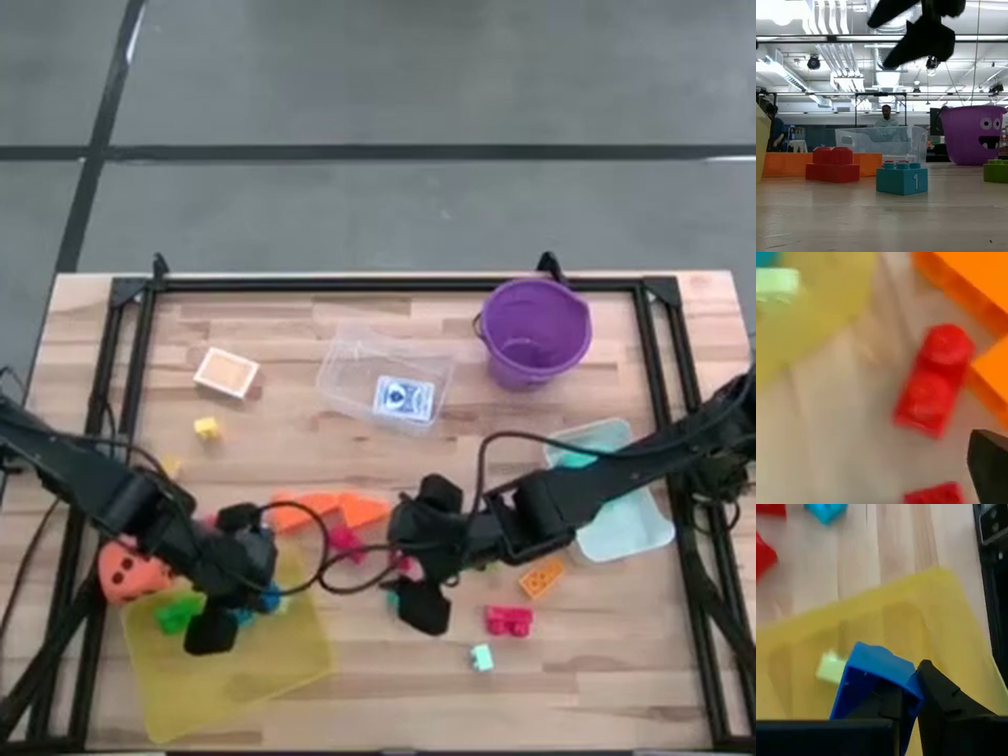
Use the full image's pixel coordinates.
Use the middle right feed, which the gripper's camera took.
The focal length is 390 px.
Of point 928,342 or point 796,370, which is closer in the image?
point 928,342

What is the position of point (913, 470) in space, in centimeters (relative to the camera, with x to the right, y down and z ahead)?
(1.9, 5.6, 24.3)

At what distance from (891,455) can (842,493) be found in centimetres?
3.8

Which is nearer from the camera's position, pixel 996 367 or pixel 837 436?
pixel 996 367

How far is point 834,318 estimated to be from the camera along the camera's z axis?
0.27m

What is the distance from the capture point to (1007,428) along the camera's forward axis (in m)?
0.25

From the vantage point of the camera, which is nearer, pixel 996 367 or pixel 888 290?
pixel 996 367

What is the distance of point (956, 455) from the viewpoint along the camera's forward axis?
0.802ft

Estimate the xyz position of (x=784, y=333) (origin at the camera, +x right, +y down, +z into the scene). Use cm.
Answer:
(-6.1, -2.8, 24.2)

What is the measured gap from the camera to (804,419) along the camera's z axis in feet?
0.85

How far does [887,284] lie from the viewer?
0.967 feet

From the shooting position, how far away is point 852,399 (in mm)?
263

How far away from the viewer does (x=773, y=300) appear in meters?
0.27

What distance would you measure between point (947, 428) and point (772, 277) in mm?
154

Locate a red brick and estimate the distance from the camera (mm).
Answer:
(932, 379), 224 mm

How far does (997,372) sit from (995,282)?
59 millimetres

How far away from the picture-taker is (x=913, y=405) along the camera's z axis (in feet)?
0.73

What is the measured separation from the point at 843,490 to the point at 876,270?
162 mm
